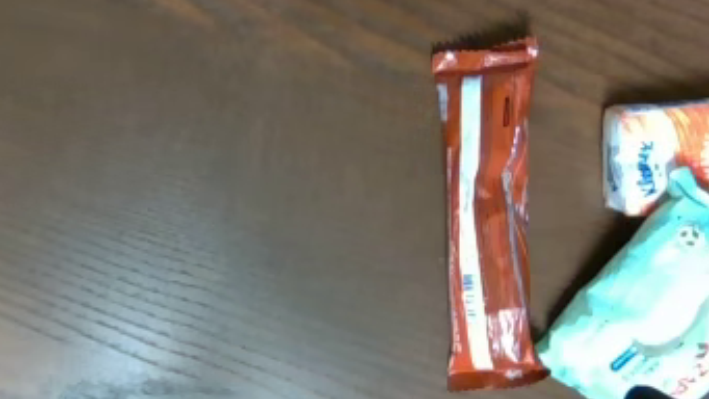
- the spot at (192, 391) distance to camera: 359 millimeters
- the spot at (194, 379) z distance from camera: 358 millimeters
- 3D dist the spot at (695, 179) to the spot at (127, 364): 303 millimeters
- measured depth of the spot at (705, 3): 370 millimeters
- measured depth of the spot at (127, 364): 353 millimeters
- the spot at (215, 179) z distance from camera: 348 millimeters
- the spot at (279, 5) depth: 343 millimeters
